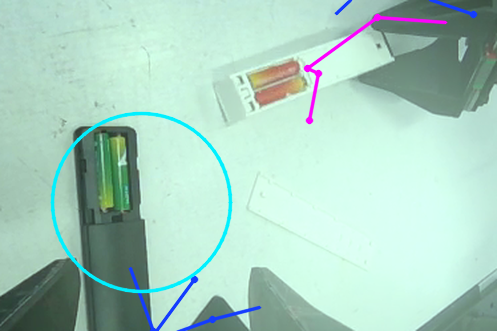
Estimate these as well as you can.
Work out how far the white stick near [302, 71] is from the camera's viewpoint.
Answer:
Looks like 36.5 cm.
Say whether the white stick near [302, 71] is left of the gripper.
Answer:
No
